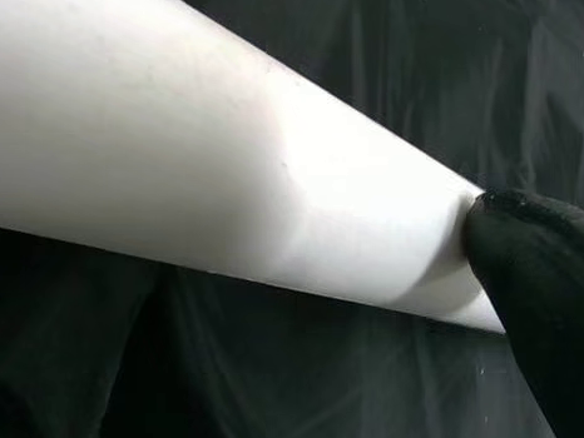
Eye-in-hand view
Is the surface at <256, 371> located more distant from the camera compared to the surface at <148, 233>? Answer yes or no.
Yes

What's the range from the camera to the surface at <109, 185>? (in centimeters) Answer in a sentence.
I'd estimate 6.0 centimeters.

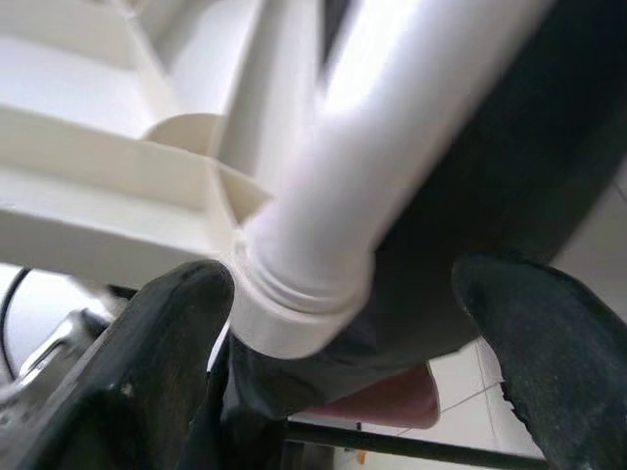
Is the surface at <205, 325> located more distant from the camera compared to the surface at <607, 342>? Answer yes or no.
Yes

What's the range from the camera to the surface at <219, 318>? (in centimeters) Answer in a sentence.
I'd estimate 9.2 centimeters.

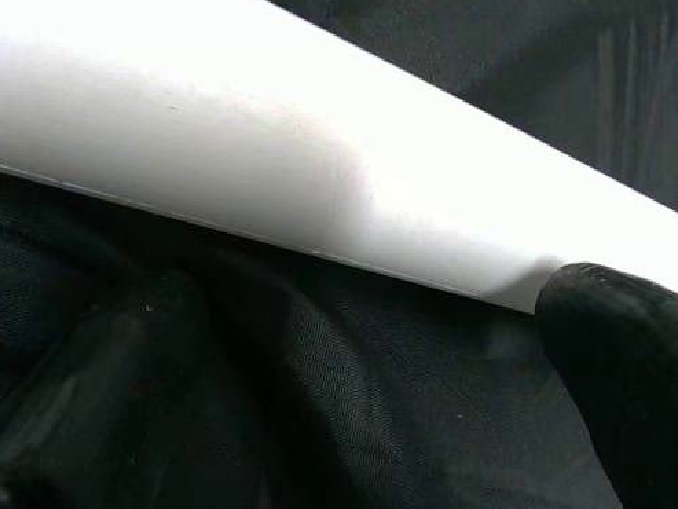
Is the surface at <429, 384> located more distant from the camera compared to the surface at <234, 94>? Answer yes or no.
Yes

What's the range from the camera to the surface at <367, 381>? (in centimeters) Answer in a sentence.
I'd estimate 10.5 centimeters.

